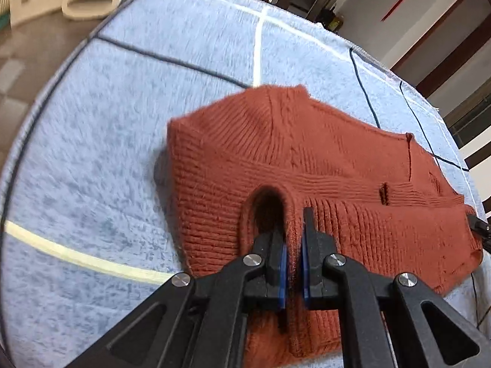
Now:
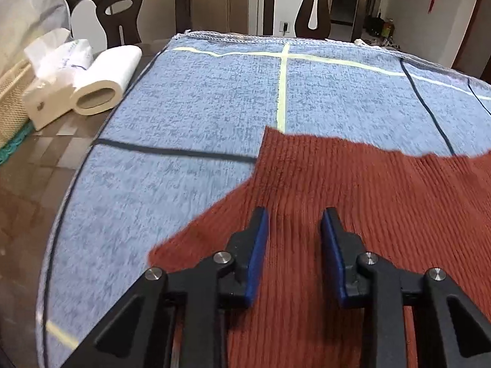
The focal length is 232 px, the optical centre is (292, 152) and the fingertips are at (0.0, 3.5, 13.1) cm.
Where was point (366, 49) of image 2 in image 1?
[326, 32]
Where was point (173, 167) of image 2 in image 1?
[171, 72]
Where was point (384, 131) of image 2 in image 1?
[330, 93]
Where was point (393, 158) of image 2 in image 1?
[334, 112]
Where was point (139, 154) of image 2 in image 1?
[138, 55]
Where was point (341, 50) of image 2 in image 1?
[307, 26]
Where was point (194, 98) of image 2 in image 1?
[188, 25]
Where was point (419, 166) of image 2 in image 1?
[351, 123]
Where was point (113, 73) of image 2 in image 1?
out of view
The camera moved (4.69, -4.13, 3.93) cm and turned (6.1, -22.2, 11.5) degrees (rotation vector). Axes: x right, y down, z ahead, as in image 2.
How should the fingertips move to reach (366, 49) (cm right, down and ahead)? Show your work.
In image 1: (326, 32)
Lens distortion: too large to triangulate
Depth by eye ≈ 28.9 cm
Right of the camera ≈ 10.4 cm
Down from the camera ≈ -14.4 cm
From the fingertips = (right, down, depth) − fingertips = (10.4, -14.4, 28.9) − (0.0, 3.5, 13.1) = (10.4, -17.9, 15.8) cm
Would closing now pinch that exact spot? no
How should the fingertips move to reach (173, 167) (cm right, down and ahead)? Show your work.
In image 1: (171, 72)
Lens distortion: too large to triangulate
Depth by eye ≈ 14.7 cm
Right of the camera ≈ -8.3 cm
Down from the camera ≈ 1.0 cm
From the fingertips = (right, down, depth) − fingertips = (-8.3, 1.0, 14.7) − (0.0, 3.5, 13.1) = (-8.3, -2.5, 1.6) cm
Would closing now pinch that exact spot? no
